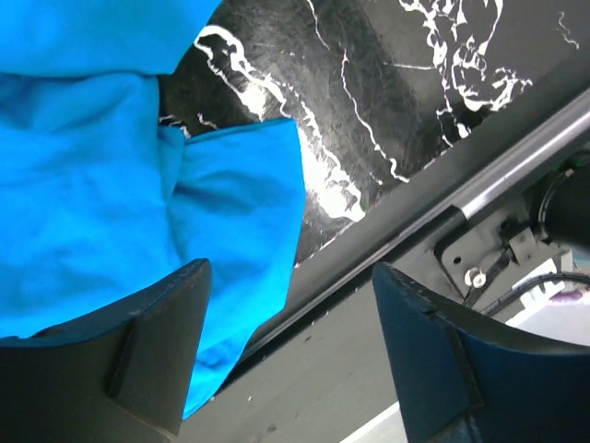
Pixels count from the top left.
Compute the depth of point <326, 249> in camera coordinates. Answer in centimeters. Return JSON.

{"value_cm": 24.5}

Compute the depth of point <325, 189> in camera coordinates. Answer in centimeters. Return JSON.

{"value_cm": 22.3}

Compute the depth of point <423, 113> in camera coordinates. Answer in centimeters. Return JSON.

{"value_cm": 21.6}

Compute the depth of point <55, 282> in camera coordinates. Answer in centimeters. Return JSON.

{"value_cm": 17.6}

